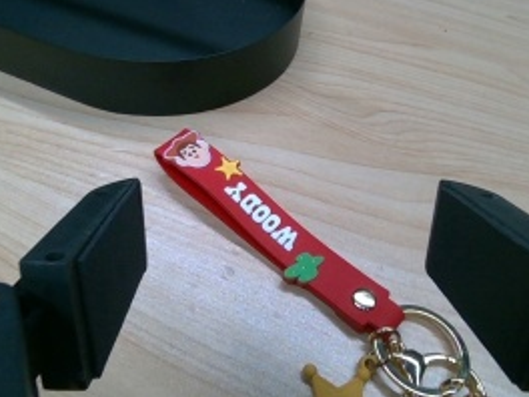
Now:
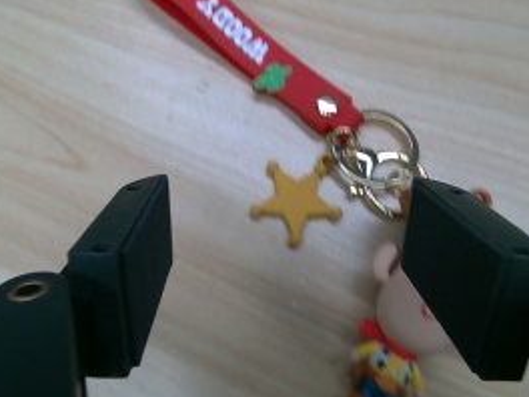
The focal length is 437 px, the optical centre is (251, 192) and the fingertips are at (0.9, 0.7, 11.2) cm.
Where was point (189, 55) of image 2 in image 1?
[213, 238]
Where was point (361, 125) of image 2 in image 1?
[402, 322]
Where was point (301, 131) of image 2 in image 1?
[338, 328]
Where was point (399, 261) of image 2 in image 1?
out of view
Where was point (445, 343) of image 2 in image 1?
out of view
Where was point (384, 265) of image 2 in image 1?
out of view
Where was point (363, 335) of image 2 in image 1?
out of view
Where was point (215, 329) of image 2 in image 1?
out of view
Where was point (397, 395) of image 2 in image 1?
out of view
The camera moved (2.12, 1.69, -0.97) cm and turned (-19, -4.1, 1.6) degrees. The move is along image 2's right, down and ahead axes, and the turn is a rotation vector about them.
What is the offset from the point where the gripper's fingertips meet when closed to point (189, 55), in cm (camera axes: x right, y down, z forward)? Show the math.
In image 1: (213, 238)
Lens distortion: small
Corrected for the turn = (213, 238) rotated by (19, 4.1, -1.6) degrees = (243, 92)
Parallax in x = 243 − 189 = 54 px
Pixels from centre = 243 − 251 = -8 px
Depth = (focal length × move right − pixels from centre × move ahead) / parallax = (437 × 2.12 − (-8) × (-0.97)) / 54 = (926.44 − 7.76) / 54 = 918.68 / 54 = 17.0 cm
Right of the camera = (x − centre x) × depth / focal length = (189 − 251) × 17.0 / 437 = -2.4 cm
Down from the camera = (y − centre y) × depth / focal length = (55 − 192) × 17.0 / 437 = -5.3 cm
From the fingertips = (right, down, depth) − fingertips = (-2.4, -5.3, 17.0) − (0.9, 0.7, 11.2) = (-3.3, -6.0, 5.8) cm
Between the fingers? no
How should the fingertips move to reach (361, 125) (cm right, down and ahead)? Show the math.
In image 1: (402, 322)
Lens distortion: small
Corrected for the turn = (402, 322) rotated by (19, 4.1, -1.6) degrees = (433, 170)
Parallax in x = 433 − 361 = 72 px
Pixels from centre = 433 − 251 = 182 px
Depth = (focal length × move right − pixels from centre × move ahead) / parallax = (437 × 2.12 − 182 × (-0.97)) / 72 = (926.44 − (-176.54)) / 72 = 1102.98 / 72 = 15.3 cm
Right of the camera = (x − centre x) × depth / focal length = (361 − 251) × 15.3 / 437 = 3.9 cm
Down from the camera = (y − centre y) × depth / focal length = (125 − 192) × 15.3 / 437 = -2.3 cm
From the fingertips = (right, down, depth) − fingertips = (3.9, -2.3, 15.3) − (0.9, 0.7, 11.2) = (3.0, -3.0, 4.1) cm
Between the fingers? no
